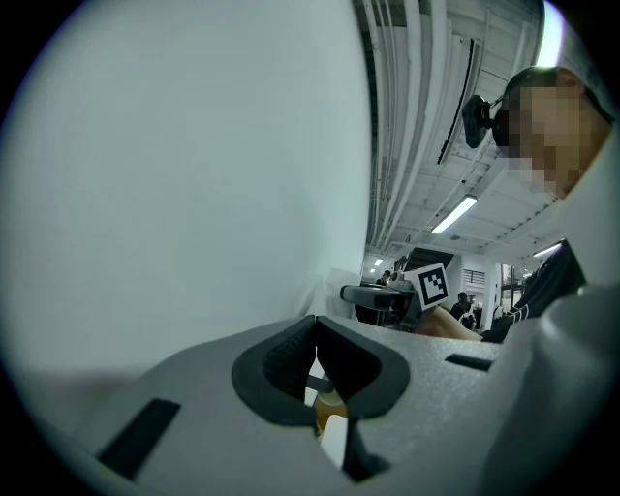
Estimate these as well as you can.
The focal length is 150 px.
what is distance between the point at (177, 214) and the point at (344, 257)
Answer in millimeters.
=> 509
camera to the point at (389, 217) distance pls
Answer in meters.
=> 2.469
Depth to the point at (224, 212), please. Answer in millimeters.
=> 72
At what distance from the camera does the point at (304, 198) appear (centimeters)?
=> 16.0
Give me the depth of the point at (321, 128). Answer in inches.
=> 6.4
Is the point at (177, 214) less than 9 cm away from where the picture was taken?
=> yes
